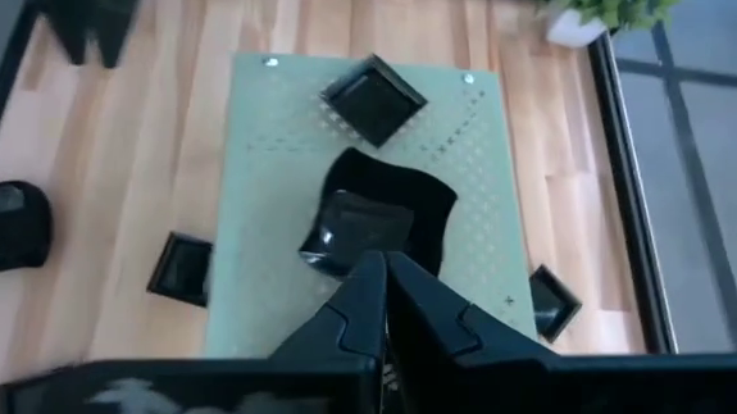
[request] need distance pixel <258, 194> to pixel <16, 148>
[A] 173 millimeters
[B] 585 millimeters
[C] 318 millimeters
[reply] [C] 318 millimeters
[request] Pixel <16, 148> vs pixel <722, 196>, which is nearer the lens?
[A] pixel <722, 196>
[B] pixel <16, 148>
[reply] [B] pixel <16, 148>
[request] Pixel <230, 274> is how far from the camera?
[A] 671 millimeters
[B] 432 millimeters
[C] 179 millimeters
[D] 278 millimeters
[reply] [D] 278 millimeters
